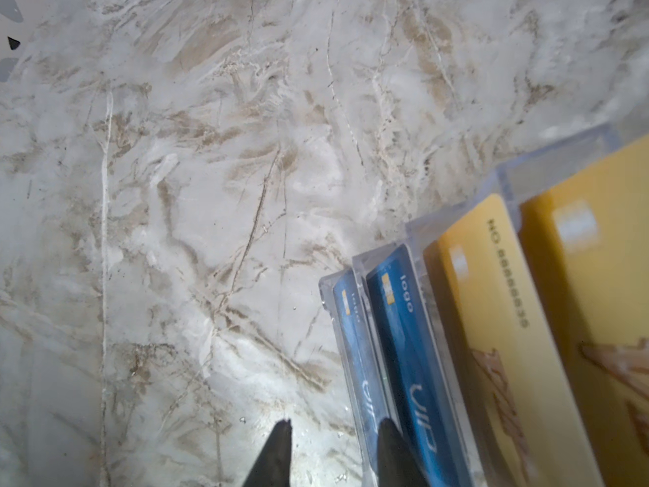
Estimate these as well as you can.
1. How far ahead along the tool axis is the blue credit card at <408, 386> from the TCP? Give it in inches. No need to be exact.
approx. 1 inch
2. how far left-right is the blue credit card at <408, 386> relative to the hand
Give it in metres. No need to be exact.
right: 0.03 metres
